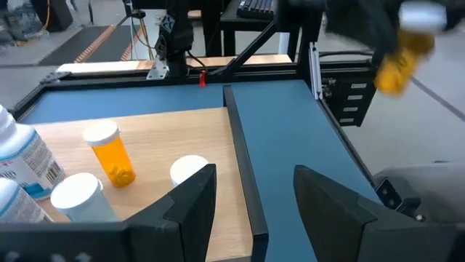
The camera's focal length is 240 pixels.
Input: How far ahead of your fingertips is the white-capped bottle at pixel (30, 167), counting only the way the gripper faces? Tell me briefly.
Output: 7.4 cm in the pointing direction.
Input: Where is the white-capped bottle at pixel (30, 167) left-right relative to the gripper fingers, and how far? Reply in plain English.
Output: 17.9 cm left to line up with the white-capped bottle at pixel (30, 167).
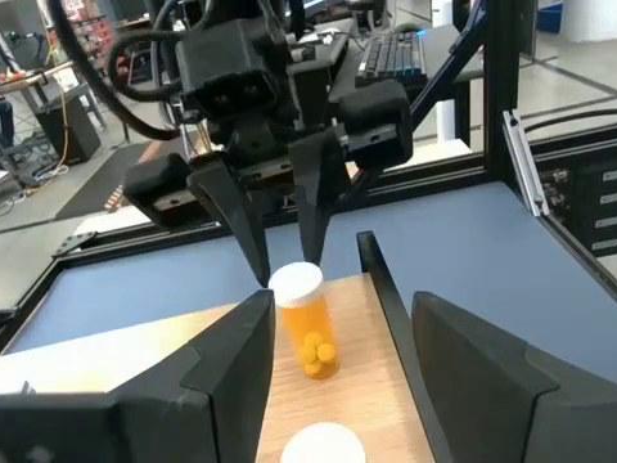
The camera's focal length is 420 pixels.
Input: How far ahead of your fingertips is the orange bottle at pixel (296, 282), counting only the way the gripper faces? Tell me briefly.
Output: 9.3 cm in the pointing direction.
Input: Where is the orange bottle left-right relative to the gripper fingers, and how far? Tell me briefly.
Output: 1.6 cm left to line up with the orange bottle.
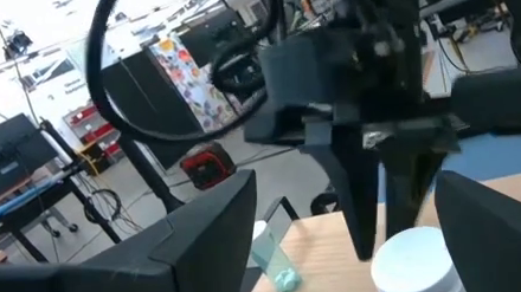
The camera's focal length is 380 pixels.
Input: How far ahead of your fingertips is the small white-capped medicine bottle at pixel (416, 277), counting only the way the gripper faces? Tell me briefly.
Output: 4.9 cm in the pointing direction.
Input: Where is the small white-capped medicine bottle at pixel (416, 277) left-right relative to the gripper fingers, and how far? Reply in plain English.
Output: 3.9 cm right to line up with the small white-capped medicine bottle at pixel (416, 277).
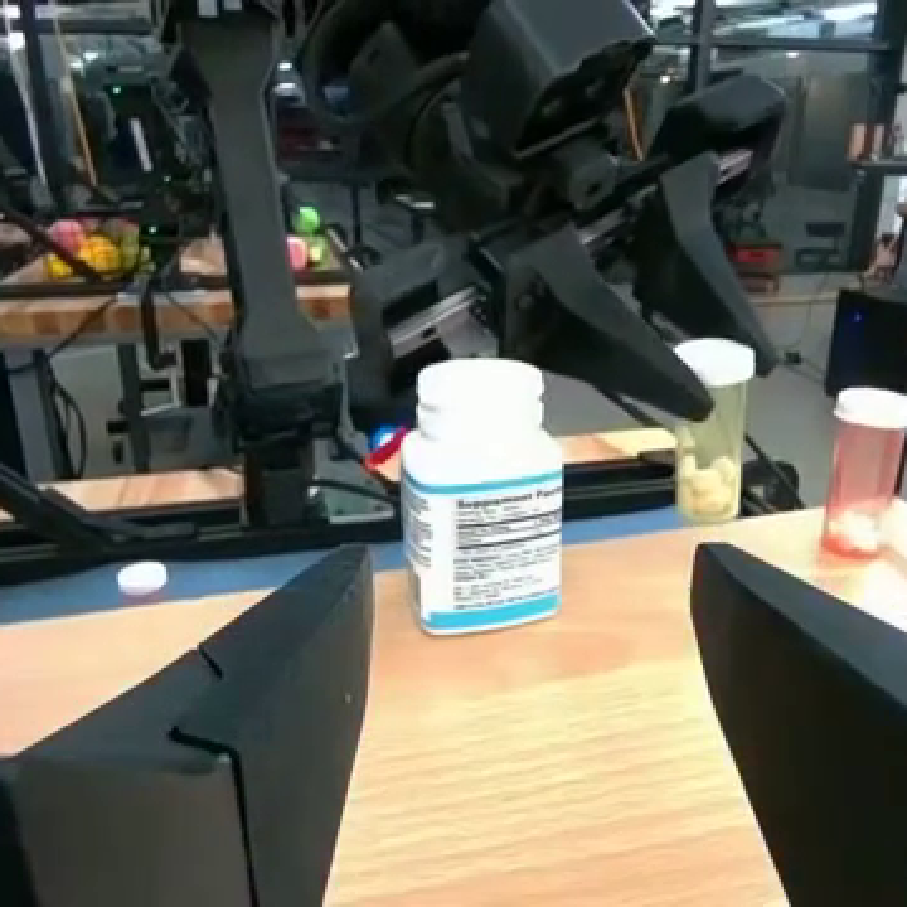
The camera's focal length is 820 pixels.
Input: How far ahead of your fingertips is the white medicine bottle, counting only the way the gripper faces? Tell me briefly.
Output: 13.5 cm in the pointing direction.
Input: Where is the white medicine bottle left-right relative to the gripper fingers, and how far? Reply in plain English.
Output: 0.9 cm left to line up with the white medicine bottle.
